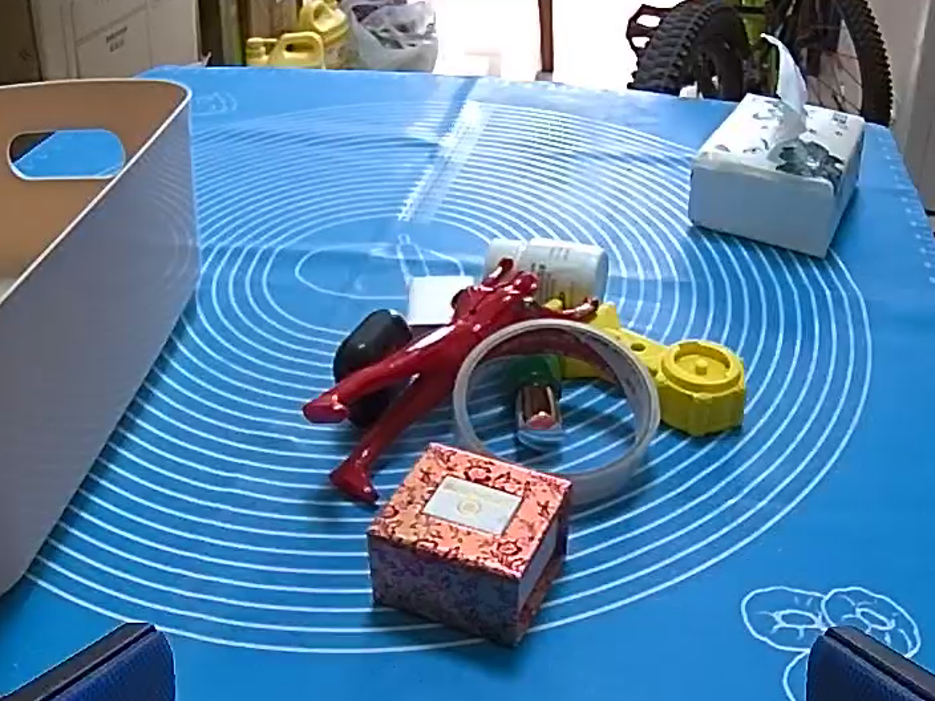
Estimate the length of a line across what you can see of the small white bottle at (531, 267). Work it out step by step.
True span ≈ 6.3 cm
Edge pixels: (485, 261), (607, 277)
Span in the image = √((607 - 485)² + (277 - 261)²) = 123 px
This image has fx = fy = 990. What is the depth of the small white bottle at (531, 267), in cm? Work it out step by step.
Distance = focal length × true span / span in the image = 990 × 6.3 / 123 = 50.7 cm
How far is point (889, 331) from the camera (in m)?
0.506
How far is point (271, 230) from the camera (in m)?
0.586
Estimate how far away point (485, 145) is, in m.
0.692
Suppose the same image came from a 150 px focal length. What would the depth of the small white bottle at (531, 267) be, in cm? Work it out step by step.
Distance = focal length × true span / span in the image = 150 × 6.3 / 123 = 7.7 cm
